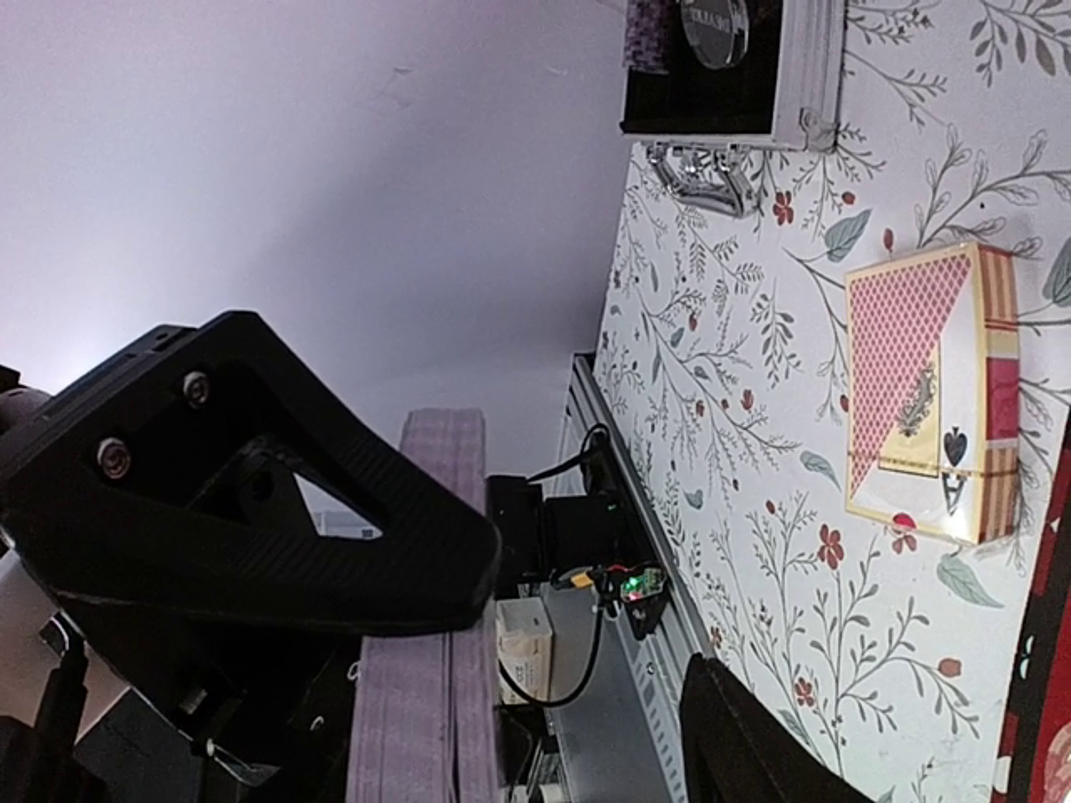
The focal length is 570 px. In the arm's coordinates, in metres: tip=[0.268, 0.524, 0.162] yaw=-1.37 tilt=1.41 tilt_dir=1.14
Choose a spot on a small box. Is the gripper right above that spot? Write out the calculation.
Small box: pixel (931, 317)
Spot straight below the gripper: (1033, 577)
Error right in the image ≈ -0.017 m
Error up in the image ≈ 0.084 m
Image right, in the arm's axes = (cos(yaw), sin(yaw)) = (cos(-1.37), sin(-1.37)) = (0.199, -0.980)
Image up, in the arm's axes = (-sin(yaw), cos(yaw)) = (0.980, 0.199)
Move = error right × image right + error up × image up = -0.017 × (0.199, -0.980) + 0.084 × (0.980, 0.199) = (0.079, 0.033) m
Goal = tip + move = (0.268, 0.524) + (0.079, 0.033) = (0.347, 0.557) m
Length of the move = √(0.079² + 0.033²) = 0.086 m
Lined up (within 0.02 m)? 0.086 ≥ 0.02, so no
